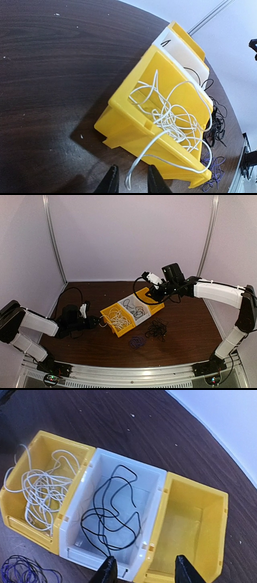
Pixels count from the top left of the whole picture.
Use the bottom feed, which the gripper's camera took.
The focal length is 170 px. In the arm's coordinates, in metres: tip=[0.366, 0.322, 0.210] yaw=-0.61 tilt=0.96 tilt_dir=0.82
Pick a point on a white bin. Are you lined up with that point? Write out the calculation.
White bin: at (151, 481)
Going straight down, the gripper lands at: (125, 563)
Offset right in the picture: about 0.038 m
Offset up in the picture: about 0.134 m
Picture right, in the arm's axes = (cos(yaw), sin(yaw)) = (cos(-0.61), sin(-0.61)) = (0.820, -0.573)
Picture up, in the arm's axes = (-sin(yaw), cos(yaw)) = (0.573, 0.820)
Move = offset right * picture right + offset up * picture up = 0.038 * (0.820, -0.573) + 0.134 * (0.573, 0.820) = (0.108, 0.088) m
Goal = tip + move = (0.366, 0.322) + (0.108, 0.088) = (0.474, 0.410) m
Distance to move = sqrt(0.108^2 + 0.088^2) = 0.139 m
Lined up (within 0.02 m)? 0.139 >= 0.02, so no
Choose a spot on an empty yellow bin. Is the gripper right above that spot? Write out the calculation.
Empty yellow bin: at (200, 505)
Going straight down, the gripper lands at: (125, 563)
Offset right in the picture: about 0.145 m
Offset up in the picture: about 0.106 m
Picture right, in the arm's axes = (cos(yaw), sin(yaw)) = (cos(-0.61), sin(-0.61)) = (0.820, -0.573)
Picture up, in the arm's axes = (-sin(yaw), cos(yaw)) = (0.573, 0.820)
Move = offset right * picture right + offset up * picture up = 0.145 * (0.820, -0.573) + 0.106 * (0.573, 0.820) = (0.180, 0.004) m
Goal = tip + move = (0.366, 0.322) + (0.180, 0.004) = (0.546, 0.326) m
Distance to move = sqrt(0.180^2 + 0.004^2) = 0.180 m
Lined up (within 0.02 m)? 0.180 >= 0.02, so no
